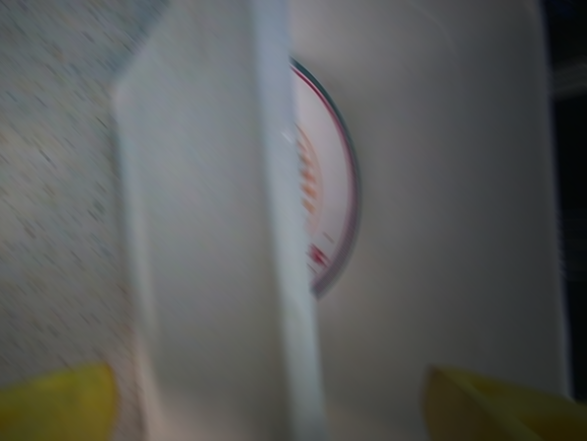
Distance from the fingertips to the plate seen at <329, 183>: 23.8 centimeters.
